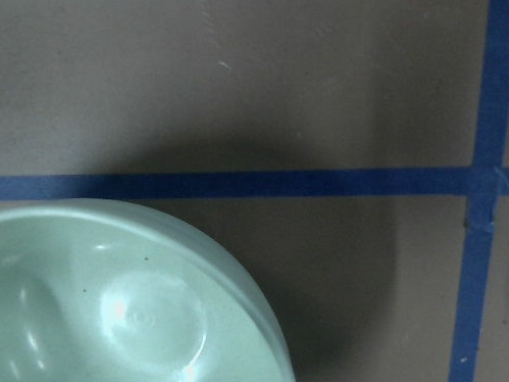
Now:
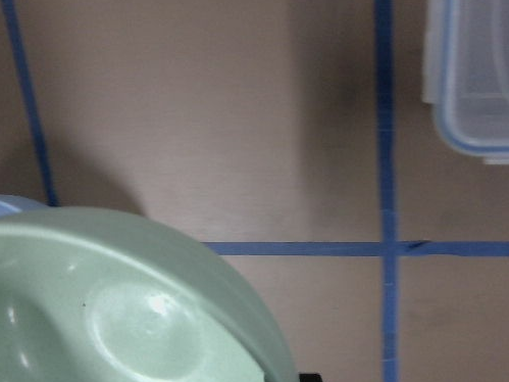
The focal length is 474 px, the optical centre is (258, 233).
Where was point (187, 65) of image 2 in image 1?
out of view
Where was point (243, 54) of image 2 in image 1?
out of view
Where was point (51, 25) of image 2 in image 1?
out of view
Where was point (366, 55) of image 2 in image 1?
out of view
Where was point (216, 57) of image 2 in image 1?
out of view
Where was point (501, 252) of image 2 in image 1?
[31, 193]
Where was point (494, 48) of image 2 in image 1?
out of view
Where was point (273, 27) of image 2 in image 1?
out of view
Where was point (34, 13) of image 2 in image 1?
out of view
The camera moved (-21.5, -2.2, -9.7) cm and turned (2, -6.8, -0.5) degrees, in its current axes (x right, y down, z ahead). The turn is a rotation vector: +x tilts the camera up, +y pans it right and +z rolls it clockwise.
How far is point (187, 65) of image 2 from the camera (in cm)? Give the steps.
In image 1: out of view, so can't triangulate
Depth ≈ 30.0 cm
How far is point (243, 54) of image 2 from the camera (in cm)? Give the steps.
In image 1: out of view, so can't triangulate
Depth ≈ 29.0 cm
